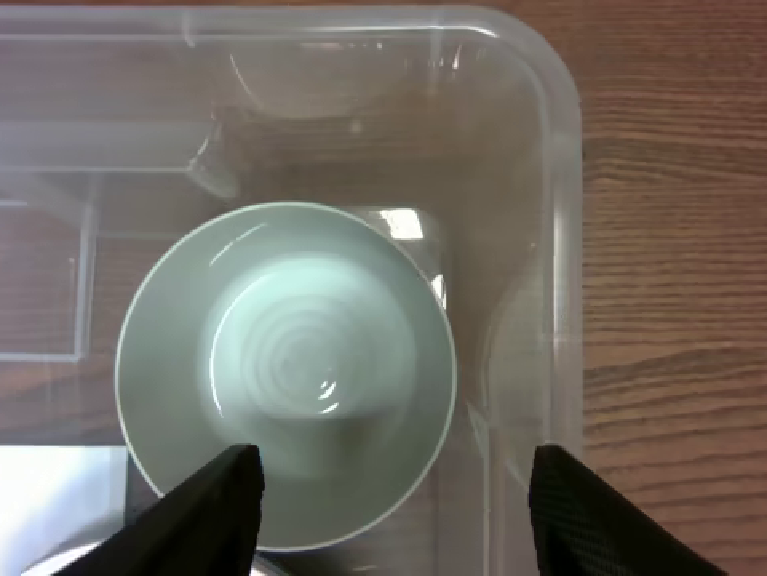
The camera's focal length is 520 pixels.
1. So is the pale green bowl located at column 286, row 360 left of the fingers, or right of them?
Options: left | right
left
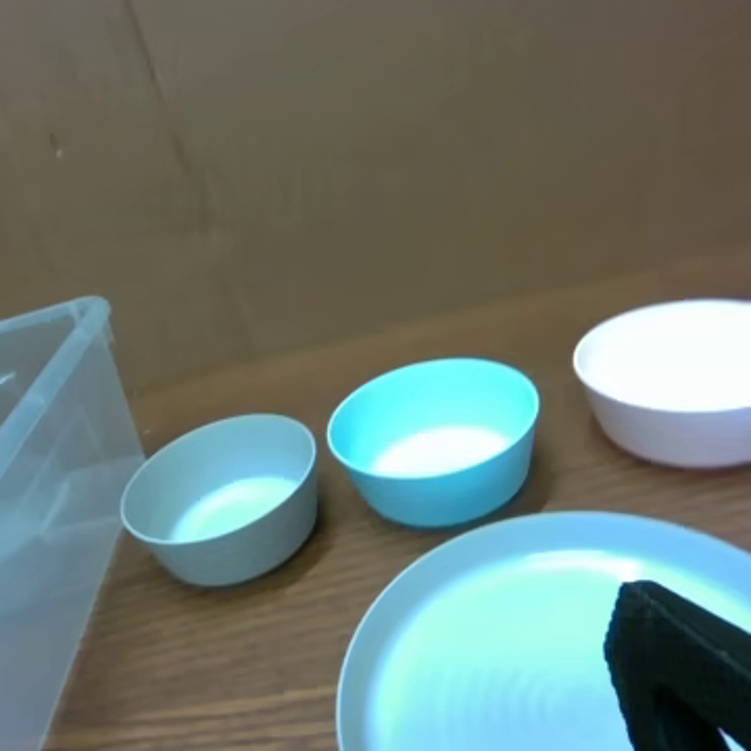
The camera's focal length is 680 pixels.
2. So is the grey plate located at column 503, row 647 left of the fingers, or right of them?
Options: right | left
right
